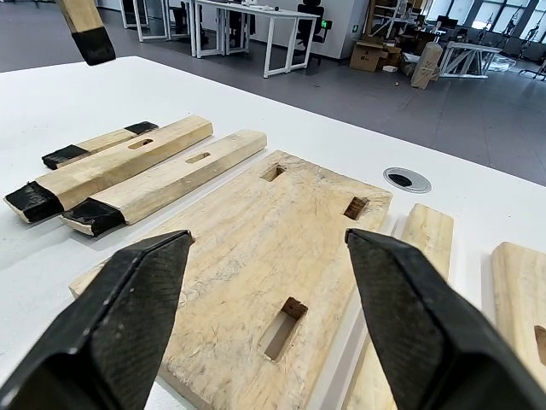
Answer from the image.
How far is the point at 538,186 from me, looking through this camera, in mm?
379 mm

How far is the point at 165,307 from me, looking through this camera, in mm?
80 mm

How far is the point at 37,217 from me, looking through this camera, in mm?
209 mm

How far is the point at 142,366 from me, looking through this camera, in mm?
67 mm

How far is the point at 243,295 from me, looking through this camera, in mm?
158 mm

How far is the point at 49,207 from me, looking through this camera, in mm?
211 mm

